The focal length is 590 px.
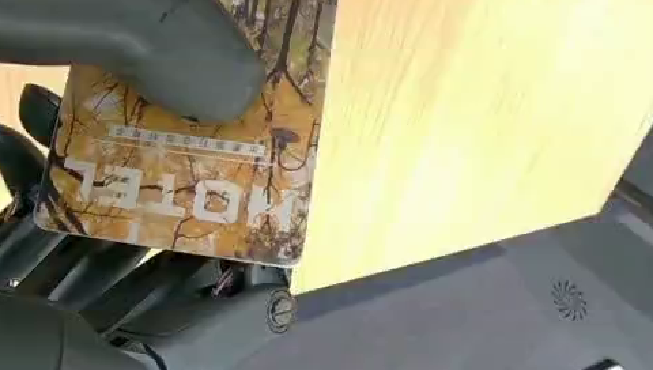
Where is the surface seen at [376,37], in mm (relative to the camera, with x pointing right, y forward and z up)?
(24, 312, 77)

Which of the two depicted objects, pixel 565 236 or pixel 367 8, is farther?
pixel 565 236

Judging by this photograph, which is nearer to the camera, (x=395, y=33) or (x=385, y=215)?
(x=395, y=33)

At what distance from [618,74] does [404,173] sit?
18.5cm

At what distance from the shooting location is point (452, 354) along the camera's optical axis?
2.736 meters

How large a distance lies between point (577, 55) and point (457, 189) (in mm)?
117

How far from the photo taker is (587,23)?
39.8cm

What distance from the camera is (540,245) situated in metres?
1.429

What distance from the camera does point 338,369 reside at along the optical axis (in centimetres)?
232.1

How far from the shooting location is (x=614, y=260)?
136.4cm

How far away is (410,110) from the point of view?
359mm

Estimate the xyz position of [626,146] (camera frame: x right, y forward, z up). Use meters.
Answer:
(0.247, 0.527, 0.033)

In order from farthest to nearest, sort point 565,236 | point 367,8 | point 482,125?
1. point 565,236
2. point 482,125
3. point 367,8

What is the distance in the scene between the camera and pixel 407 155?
0.384 metres

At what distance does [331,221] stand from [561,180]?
8.87 inches

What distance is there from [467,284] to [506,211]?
200.0cm

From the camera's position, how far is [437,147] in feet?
1.295

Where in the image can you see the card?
[197,170]
